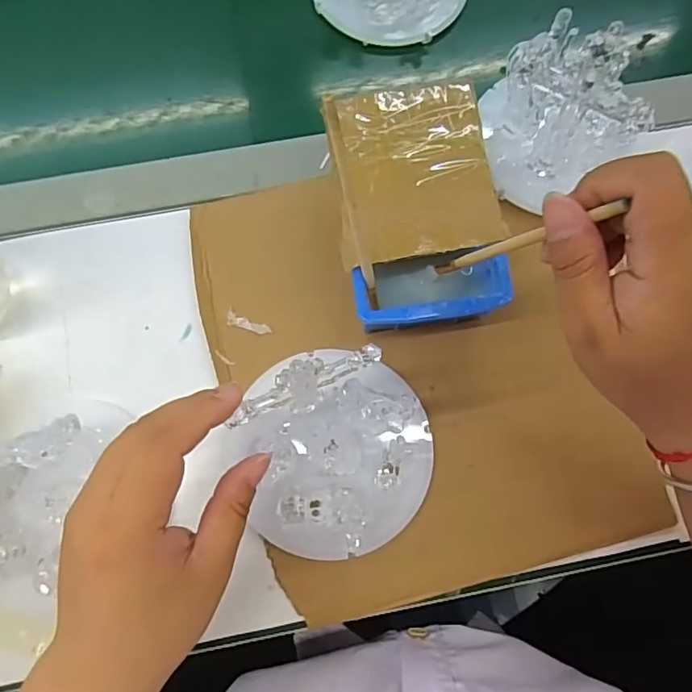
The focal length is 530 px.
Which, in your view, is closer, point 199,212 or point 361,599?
point 361,599

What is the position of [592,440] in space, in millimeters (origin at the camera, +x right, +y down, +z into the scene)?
(159, 61, 345)

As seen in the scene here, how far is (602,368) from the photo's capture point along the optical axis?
214 mm

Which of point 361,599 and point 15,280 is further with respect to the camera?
point 15,280

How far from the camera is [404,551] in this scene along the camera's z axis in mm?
342

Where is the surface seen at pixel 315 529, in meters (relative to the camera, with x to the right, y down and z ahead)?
(-0.019, 0.113, 0.329)

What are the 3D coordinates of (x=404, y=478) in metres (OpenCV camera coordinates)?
(0.037, 0.084, 0.340)

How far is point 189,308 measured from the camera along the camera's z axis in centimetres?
37.4

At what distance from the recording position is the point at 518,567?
34.0 centimetres

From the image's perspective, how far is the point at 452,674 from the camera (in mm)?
273

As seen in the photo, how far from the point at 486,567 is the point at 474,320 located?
162mm

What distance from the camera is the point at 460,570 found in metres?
0.341

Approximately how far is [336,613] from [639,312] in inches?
9.89

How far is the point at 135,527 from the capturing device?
0.207 m

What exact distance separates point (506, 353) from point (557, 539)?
0.123 metres

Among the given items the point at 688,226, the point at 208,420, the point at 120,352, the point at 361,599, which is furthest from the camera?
the point at 120,352

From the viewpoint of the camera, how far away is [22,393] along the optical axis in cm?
35.9

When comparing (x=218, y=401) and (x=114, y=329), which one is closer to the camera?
(x=218, y=401)

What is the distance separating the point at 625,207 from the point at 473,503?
0.220 metres

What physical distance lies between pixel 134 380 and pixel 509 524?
0.876ft

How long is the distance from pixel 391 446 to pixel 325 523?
63 mm

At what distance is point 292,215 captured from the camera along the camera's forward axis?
389 mm

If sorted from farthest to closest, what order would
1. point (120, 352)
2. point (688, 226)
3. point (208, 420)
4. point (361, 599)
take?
1. point (120, 352)
2. point (361, 599)
3. point (208, 420)
4. point (688, 226)
